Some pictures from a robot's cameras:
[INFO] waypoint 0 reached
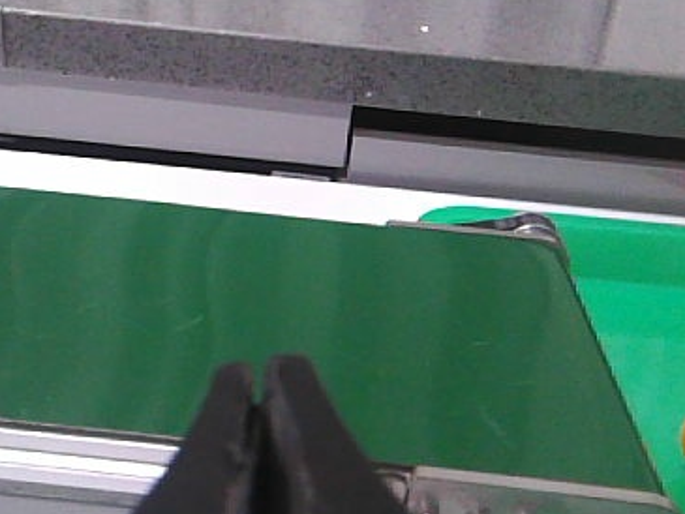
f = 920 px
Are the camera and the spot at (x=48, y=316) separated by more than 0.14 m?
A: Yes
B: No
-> A: Yes
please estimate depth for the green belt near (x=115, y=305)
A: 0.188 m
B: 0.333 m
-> B: 0.333 m
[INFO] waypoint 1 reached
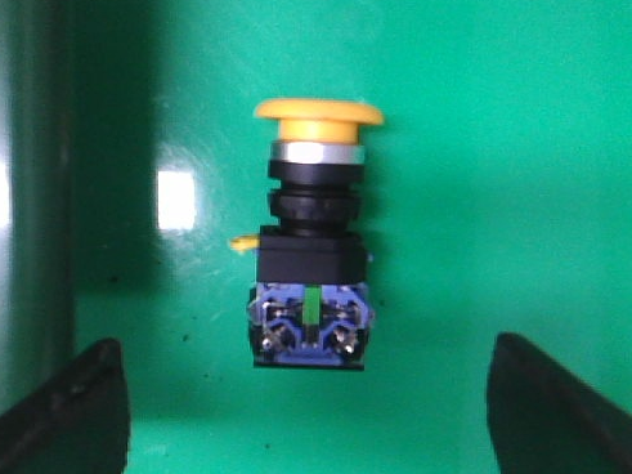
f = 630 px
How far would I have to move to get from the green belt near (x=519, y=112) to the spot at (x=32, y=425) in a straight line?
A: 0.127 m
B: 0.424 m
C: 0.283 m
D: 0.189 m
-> D: 0.189 m
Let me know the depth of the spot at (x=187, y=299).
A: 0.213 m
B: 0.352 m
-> A: 0.213 m
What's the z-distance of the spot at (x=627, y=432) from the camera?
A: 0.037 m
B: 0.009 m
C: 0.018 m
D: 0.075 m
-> D: 0.075 m
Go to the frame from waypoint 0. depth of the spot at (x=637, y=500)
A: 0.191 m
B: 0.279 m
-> B: 0.279 m
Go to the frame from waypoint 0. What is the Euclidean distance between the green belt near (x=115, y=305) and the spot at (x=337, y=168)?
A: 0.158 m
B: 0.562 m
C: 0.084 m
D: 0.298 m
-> D: 0.298 m
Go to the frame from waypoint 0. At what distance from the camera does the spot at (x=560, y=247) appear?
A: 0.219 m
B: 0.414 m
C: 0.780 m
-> B: 0.414 m
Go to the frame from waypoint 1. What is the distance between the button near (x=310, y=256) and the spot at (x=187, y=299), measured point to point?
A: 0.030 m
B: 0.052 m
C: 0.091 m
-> B: 0.052 m
